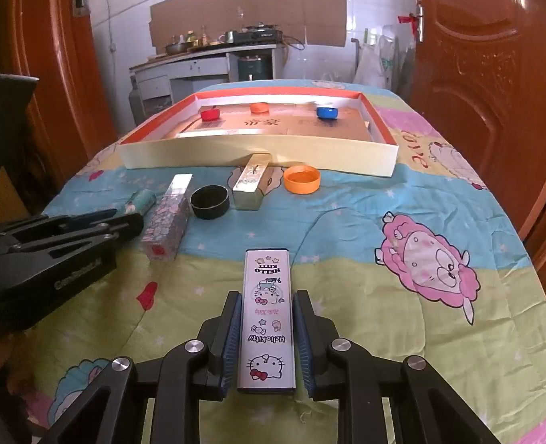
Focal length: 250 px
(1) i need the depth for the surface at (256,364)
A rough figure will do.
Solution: 9 centimetres
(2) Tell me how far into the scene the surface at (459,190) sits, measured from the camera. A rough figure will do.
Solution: 20 centimetres
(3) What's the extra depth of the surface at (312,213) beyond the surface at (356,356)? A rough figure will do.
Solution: 11 centimetres
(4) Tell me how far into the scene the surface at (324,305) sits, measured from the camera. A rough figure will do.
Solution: 12 centimetres
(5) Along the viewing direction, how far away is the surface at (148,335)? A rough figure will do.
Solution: 11 centimetres
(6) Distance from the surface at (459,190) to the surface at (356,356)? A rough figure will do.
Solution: 23 centimetres
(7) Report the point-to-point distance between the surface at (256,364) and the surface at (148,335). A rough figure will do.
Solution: 6 centimetres
